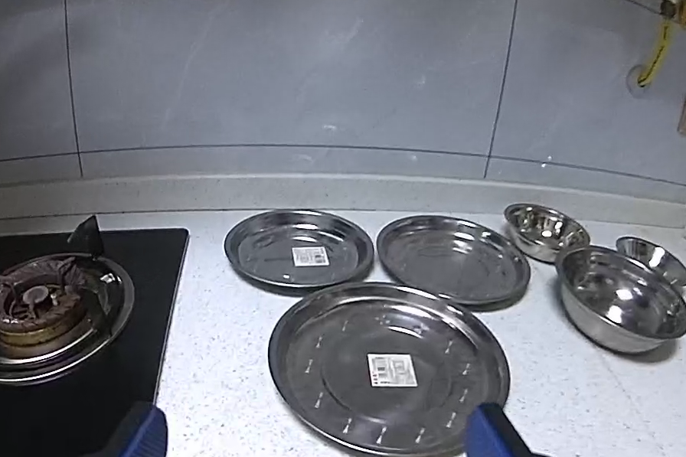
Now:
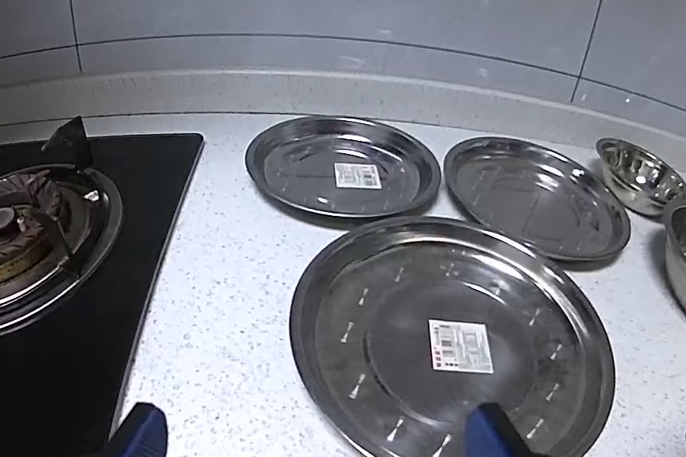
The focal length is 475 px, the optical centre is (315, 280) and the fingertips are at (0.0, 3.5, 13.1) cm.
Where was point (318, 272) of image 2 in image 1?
[284, 327]
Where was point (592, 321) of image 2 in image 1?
[493, 346]
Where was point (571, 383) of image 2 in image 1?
[477, 389]
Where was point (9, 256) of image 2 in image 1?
[51, 322]
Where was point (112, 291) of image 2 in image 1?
[133, 345]
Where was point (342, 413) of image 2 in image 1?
[310, 417]
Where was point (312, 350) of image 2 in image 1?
[285, 378]
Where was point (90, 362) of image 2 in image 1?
[125, 395]
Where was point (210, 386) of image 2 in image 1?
[216, 406]
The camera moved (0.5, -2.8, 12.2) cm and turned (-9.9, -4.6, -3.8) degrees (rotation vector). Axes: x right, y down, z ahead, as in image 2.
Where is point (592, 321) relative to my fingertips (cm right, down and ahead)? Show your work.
Match in image 1: (493, 346)
Lens distortion: too large to triangulate
Depth by eye ~ 28.6 cm
Right of the camera ~ 19.1 cm
Down from the camera ~ 2.8 cm
Offset = (right, down, depth) - fingertips = (19.1, 2.8, 28.6) - (0.0, 3.5, 13.1) = (19.1, -0.7, 15.5) cm
Between the fingers? no
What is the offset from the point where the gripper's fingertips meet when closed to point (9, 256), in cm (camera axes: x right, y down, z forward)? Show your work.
Match in image 1: (51, 322)
Lens distortion: too large to triangulate
Depth by eye ~ 28.4 cm
Right of the camera ~ -21.6 cm
Down from the camera ~ -1.8 cm
Offset = (right, down, depth) - fingertips = (-21.6, -1.8, 28.4) - (0.0, 3.5, 13.1) = (-21.6, -5.3, 15.3) cm
Between the fingers? no
